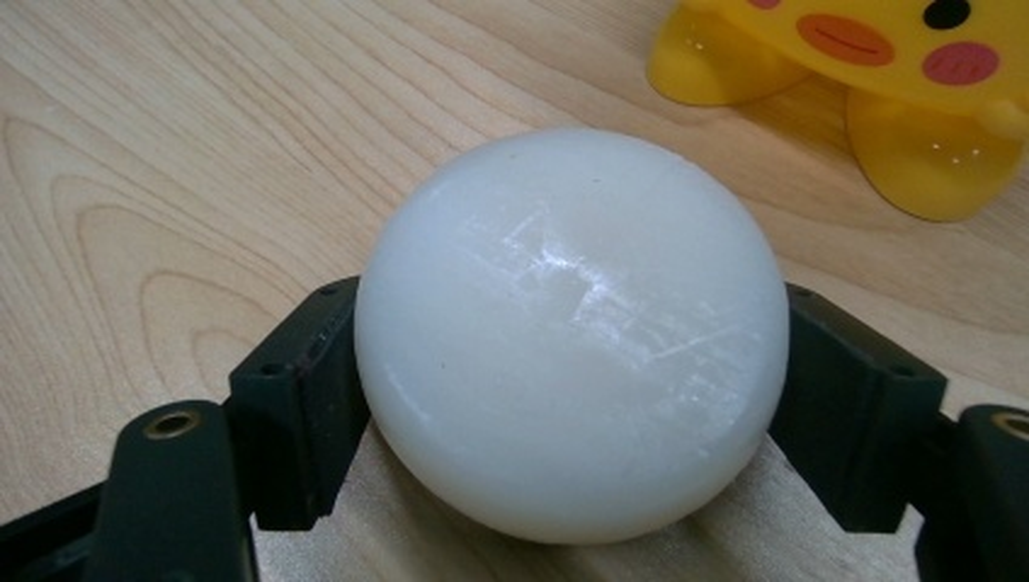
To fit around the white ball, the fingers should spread 6.2 centimetres.
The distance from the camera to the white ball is 6.9 centimetres.
